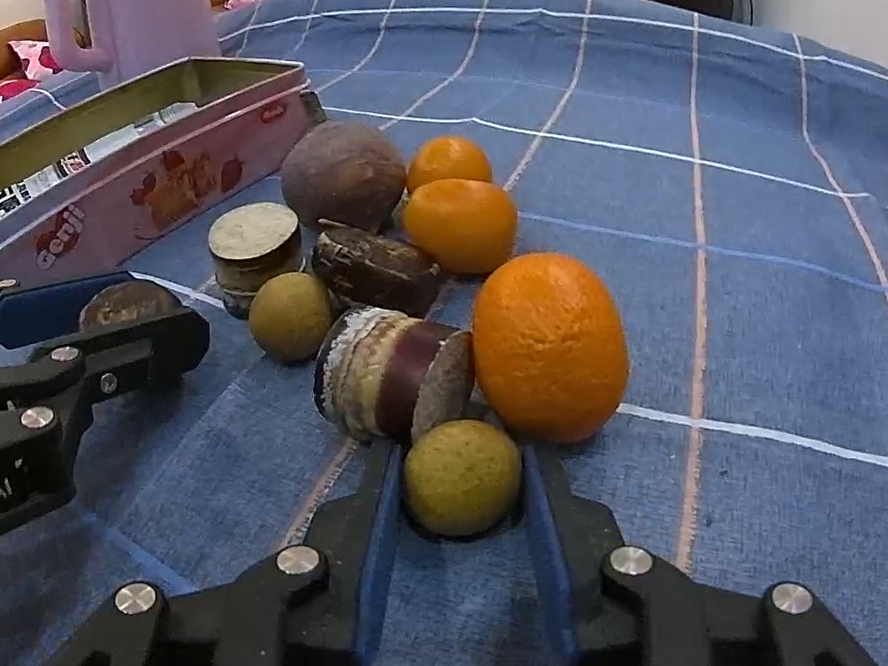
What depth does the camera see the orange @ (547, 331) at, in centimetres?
Approximately 11.9 centimetres.

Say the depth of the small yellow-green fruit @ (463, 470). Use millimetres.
Approximately 109 millimetres.

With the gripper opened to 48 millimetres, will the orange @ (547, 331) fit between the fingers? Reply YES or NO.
YES.

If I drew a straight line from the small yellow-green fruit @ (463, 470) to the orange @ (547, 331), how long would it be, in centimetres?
Approximately 3.5 centimetres.

